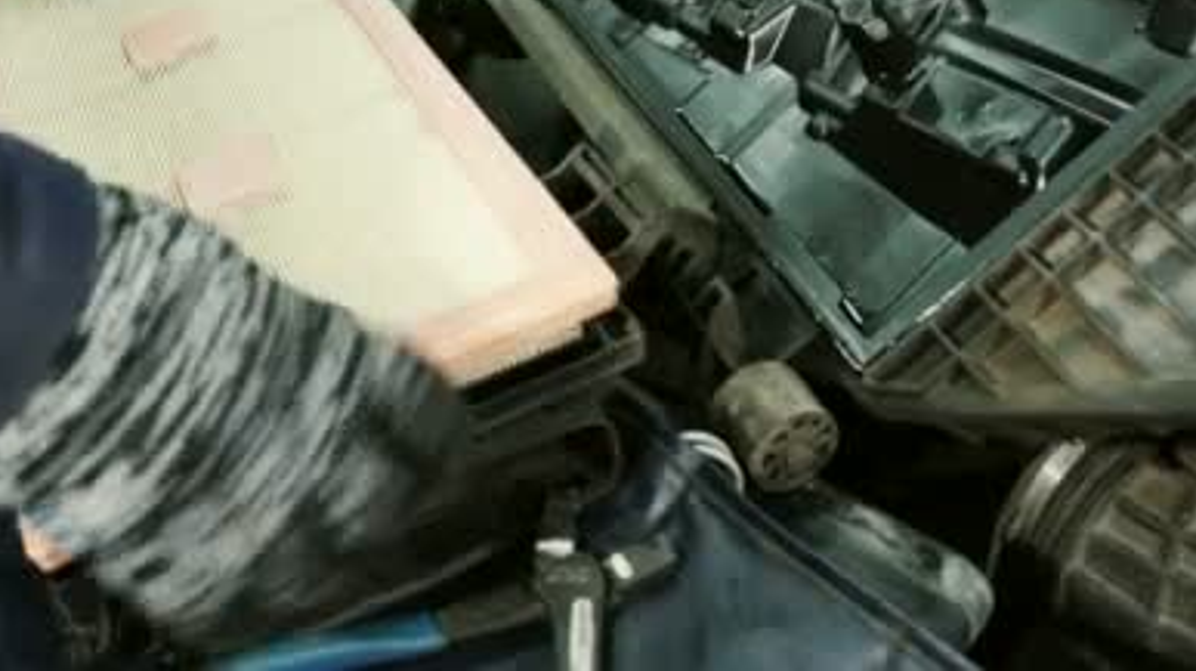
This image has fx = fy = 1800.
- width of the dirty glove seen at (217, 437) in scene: 4.8 inches
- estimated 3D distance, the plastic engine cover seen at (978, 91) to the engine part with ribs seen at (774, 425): 7.2 inches
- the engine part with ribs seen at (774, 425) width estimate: 2.2 inches
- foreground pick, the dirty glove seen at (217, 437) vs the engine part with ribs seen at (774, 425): The dirty glove
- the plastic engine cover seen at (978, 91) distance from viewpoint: 31.7 inches
